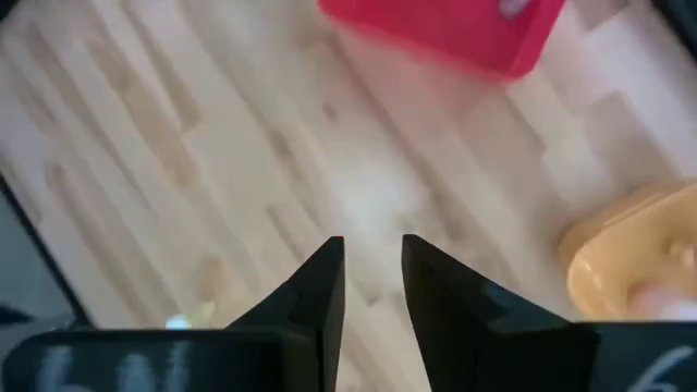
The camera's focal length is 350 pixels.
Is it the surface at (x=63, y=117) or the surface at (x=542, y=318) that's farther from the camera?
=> surface at (x=63, y=117)
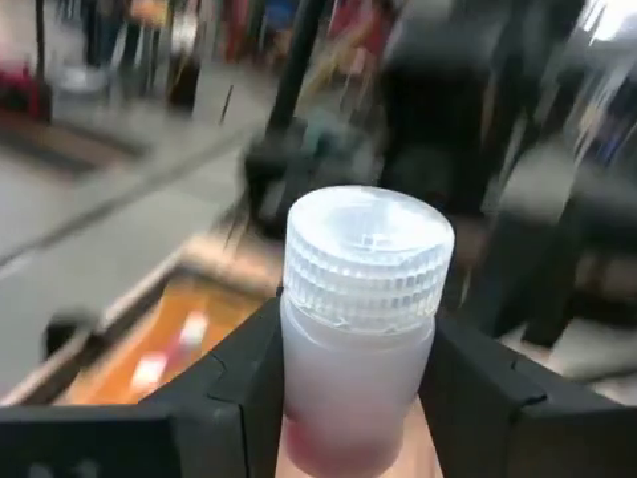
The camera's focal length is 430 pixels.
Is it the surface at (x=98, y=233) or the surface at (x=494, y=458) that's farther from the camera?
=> surface at (x=98, y=233)
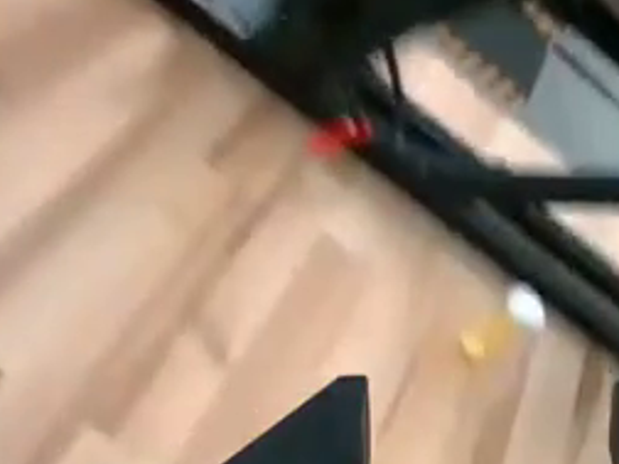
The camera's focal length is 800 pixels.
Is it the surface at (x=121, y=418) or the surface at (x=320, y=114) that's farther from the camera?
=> surface at (x=320, y=114)
